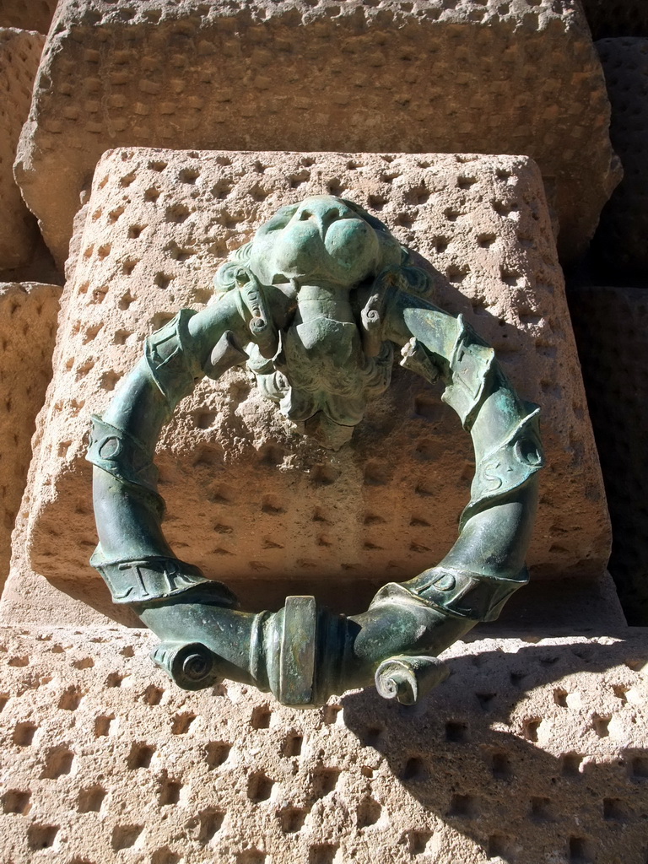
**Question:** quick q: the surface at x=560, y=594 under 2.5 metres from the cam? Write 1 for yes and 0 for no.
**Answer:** 1

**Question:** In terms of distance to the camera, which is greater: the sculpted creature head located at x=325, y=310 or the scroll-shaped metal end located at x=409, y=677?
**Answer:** the sculpted creature head

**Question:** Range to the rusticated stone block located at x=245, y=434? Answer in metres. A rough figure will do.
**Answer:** ~1.6 metres

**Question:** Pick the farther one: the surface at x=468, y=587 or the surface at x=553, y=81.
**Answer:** the surface at x=553, y=81

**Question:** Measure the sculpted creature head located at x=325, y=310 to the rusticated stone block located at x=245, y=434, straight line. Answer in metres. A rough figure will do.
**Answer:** ~0.2 metres

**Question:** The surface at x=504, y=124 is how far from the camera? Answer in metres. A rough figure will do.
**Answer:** ~1.9 metres

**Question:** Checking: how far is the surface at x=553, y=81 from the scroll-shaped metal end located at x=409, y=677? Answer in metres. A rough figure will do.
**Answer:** ~1.0 metres

